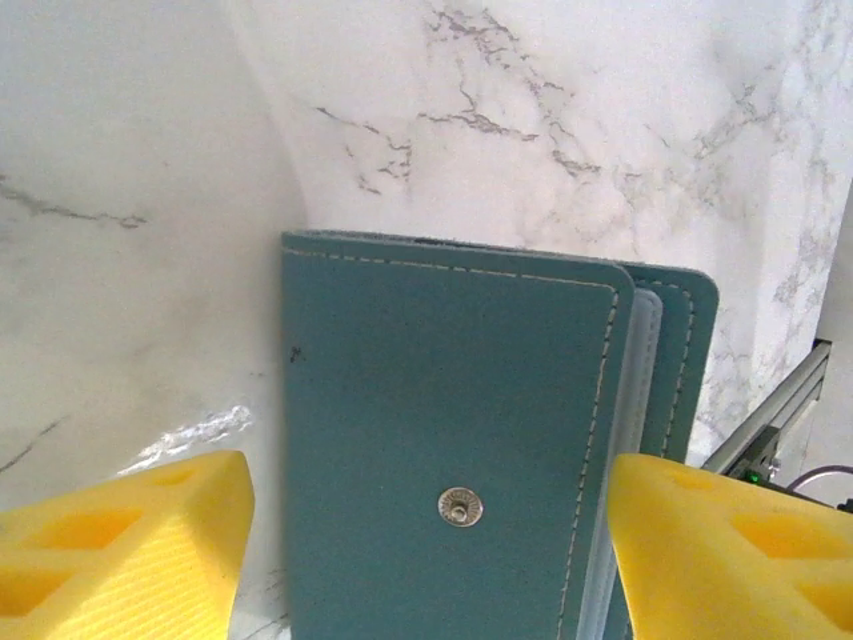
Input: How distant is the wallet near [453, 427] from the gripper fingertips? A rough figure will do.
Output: 1 cm
